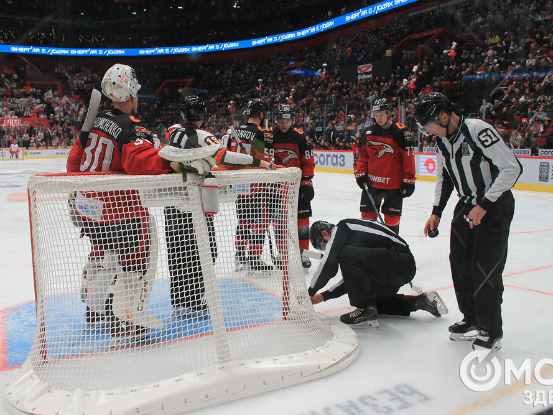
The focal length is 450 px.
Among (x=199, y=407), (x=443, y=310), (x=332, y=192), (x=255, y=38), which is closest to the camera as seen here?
(x=199, y=407)

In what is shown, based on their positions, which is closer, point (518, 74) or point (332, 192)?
point (332, 192)

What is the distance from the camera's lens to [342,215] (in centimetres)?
613

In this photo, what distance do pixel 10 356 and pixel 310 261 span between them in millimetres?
2450

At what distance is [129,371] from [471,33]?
1529 cm

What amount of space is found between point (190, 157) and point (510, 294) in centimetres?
245

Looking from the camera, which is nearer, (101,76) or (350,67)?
(350,67)

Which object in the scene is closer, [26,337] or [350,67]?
[26,337]

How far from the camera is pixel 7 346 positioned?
7.80ft

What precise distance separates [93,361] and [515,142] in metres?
9.61

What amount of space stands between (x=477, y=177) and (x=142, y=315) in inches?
71.2

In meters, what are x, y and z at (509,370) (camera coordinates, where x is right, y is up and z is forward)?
(1.10, -0.77, 2.09)

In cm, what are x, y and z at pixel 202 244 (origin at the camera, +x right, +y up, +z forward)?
(-33, -16, 198)

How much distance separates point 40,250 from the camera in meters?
1.98

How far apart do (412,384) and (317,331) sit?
528mm

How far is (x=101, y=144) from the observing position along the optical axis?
2274 millimetres

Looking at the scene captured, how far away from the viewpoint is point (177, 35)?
94.9ft

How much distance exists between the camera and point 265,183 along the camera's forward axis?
228 centimetres

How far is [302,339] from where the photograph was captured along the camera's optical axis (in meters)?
2.21

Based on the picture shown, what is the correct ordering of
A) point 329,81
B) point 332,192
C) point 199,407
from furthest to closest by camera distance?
point 329,81, point 332,192, point 199,407

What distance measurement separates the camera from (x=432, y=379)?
78.9 inches

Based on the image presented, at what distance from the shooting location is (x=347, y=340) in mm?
2305

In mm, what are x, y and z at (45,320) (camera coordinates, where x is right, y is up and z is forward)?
(-1014, -496, 1978)
